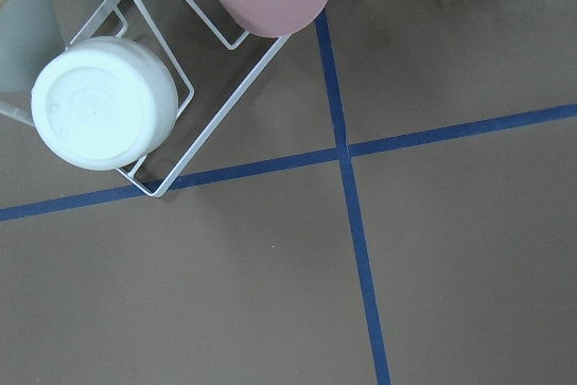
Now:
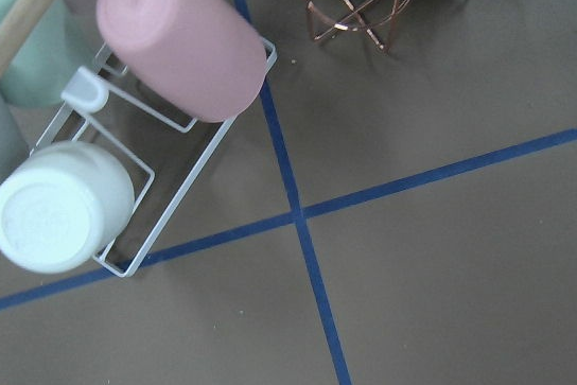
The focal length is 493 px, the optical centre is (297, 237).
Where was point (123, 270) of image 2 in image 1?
[152, 191]
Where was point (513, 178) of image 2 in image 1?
[575, 137]
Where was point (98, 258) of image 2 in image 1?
[126, 174]
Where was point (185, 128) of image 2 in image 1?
[231, 45]
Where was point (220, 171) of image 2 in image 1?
[264, 96]
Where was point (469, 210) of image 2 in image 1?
[524, 165]
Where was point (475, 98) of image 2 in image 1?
[546, 46]
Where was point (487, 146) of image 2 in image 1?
[551, 100]
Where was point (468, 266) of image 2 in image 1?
[515, 224]
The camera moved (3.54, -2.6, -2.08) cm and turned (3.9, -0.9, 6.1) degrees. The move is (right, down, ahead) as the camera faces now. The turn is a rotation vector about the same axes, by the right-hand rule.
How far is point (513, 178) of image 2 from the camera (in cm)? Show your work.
In image 1: (575, 137)
Lens distortion: small
With the camera's turn undone = (575, 137) rotated by (-3.9, 0.9, -6.1) degrees = (571, 142)
Disparity in x = 571 - 513 = 58 px
Pixels from centre = 571 - 297 = 274 px
Depth = (focal length · move right - pixels from centre · move ahead) / disparity = (493 · 3.54 - 274 · (-2.08)) / 58 = (1745.22 - (-569.92)) / 58 = 2315.14 / 58 = 39.9 cm
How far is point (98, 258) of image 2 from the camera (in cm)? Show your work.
In image 1: (126, 174)
Lens distortion: small
With the camera's turn undone = (126, 174) rotated by (-3.9, 0.9, -6.1) degrees = (132, 226)
Disparity in x = 132 - 98 = 34 px
Pixels from centre = 132 - 297 = -165 px
Depth = (focal length · move right - pixels from centre · move ahead) / disparity = (493 · 3.54 - (-165) · (-2.08)) / 34 = (1745.22 - 343.2) / 34 = 1402.02 / 34 = 41.2 cm
